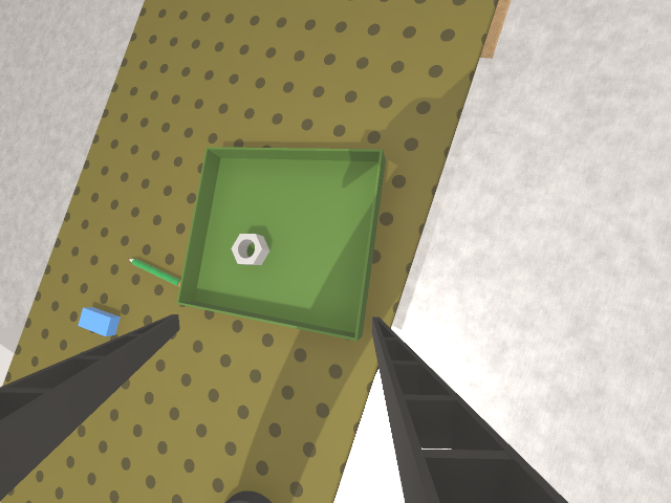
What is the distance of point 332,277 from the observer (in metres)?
0.35

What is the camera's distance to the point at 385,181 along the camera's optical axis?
13.94 inches

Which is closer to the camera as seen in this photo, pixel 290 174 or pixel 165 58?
pixel 290 174

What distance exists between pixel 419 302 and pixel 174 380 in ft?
3.01

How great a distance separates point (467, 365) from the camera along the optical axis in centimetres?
106.6

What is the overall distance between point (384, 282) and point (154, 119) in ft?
1.46

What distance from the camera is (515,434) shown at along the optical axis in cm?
100.0

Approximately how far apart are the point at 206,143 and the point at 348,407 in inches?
16.18

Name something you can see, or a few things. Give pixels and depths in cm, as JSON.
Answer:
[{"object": "block", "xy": [99, 321], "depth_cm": 43.1}, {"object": "tray", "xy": [297, 231], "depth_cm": 37.4}, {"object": "pen", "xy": [156, 271], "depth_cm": 42.0}, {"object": "nut", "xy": [243, 246], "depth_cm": 38.2}]

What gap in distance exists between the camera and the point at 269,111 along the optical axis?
41.2 cm

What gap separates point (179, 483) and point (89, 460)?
160mm

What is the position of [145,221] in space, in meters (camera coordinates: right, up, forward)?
(-0.292, 0.046, 0.449)

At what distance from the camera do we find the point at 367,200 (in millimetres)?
354

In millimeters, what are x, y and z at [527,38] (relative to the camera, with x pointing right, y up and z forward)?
(755, 838, 1148)

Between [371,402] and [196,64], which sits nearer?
[196,64]

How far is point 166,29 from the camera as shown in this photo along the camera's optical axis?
0.49 m

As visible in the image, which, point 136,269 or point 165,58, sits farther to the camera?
point 165,58

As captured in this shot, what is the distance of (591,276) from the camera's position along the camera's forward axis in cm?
99.6
